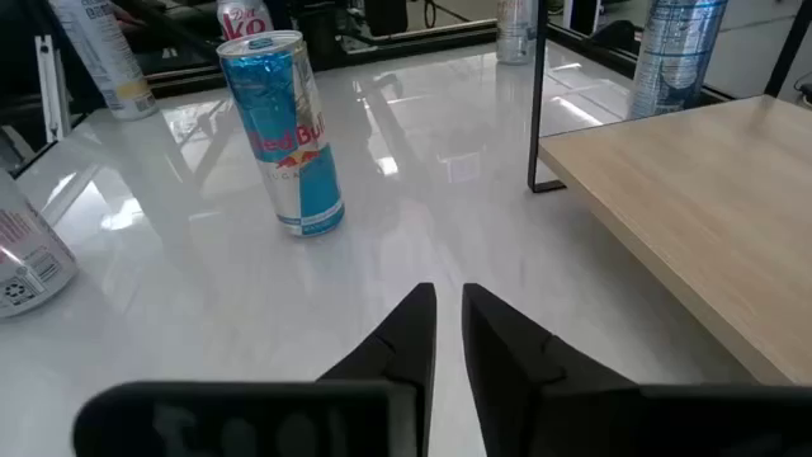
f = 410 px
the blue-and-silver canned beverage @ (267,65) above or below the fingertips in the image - above
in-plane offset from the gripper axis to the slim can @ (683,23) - 20.2 cm right / 9.6 cm up
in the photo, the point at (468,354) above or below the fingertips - below
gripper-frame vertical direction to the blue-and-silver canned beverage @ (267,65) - up
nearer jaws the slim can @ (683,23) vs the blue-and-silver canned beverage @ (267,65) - the blue-and-silver canned beverage
